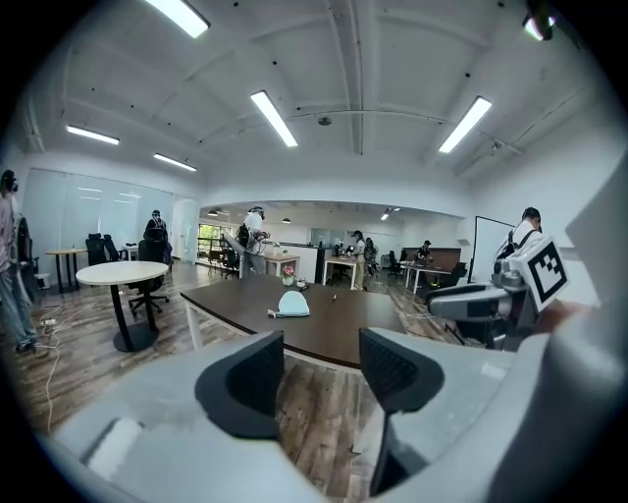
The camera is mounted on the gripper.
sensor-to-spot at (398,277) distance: 5.2 metres
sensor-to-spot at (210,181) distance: 4.2 metres
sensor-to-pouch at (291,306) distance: 0.7 metres
